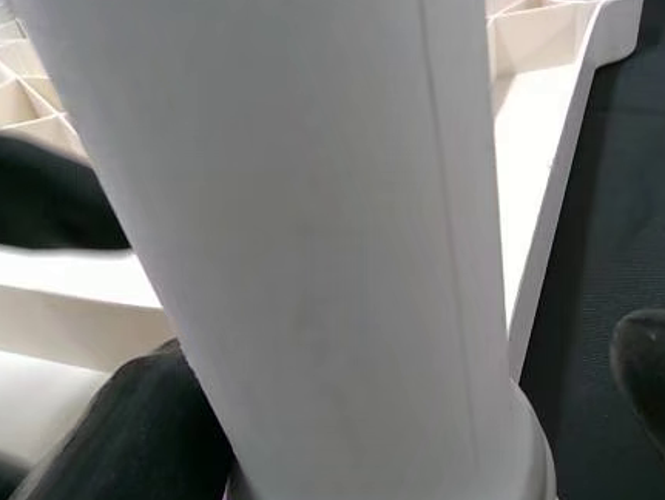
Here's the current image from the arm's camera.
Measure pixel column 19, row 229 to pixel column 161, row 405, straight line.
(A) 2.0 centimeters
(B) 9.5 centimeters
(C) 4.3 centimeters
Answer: B
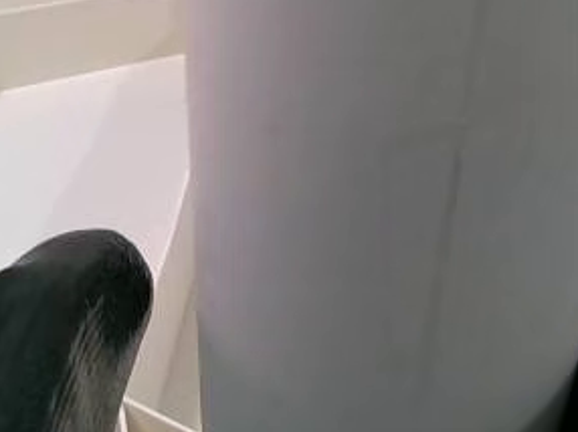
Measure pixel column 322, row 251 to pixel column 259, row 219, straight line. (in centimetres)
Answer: 0.6 centimeters
